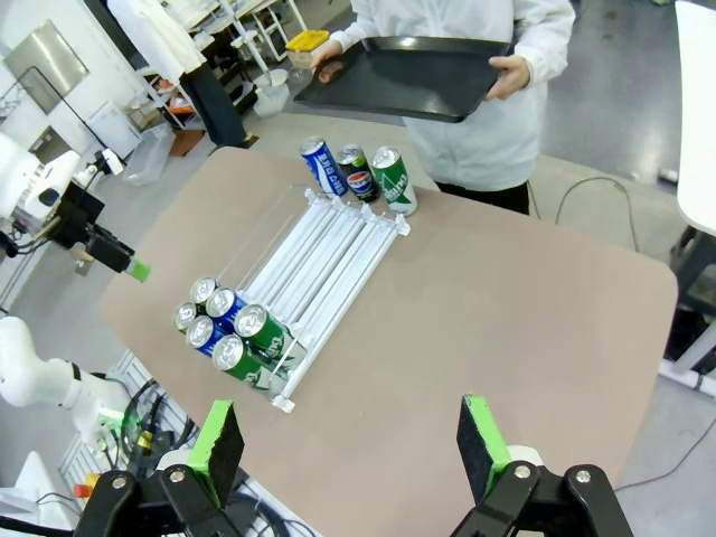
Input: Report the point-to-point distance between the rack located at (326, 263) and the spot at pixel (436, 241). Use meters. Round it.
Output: 0.20 m.
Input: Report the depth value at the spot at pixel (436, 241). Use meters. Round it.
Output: 0.68 m.
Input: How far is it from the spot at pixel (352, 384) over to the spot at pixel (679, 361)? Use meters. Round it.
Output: 1.18 m.
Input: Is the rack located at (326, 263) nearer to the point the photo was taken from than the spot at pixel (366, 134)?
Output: Yes.
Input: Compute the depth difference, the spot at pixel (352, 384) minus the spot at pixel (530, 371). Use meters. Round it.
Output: 0.08 m.
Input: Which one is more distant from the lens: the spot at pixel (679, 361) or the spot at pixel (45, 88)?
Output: The spot at pixel (45, 88).
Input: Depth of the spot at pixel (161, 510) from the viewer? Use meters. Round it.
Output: 0.09 m.
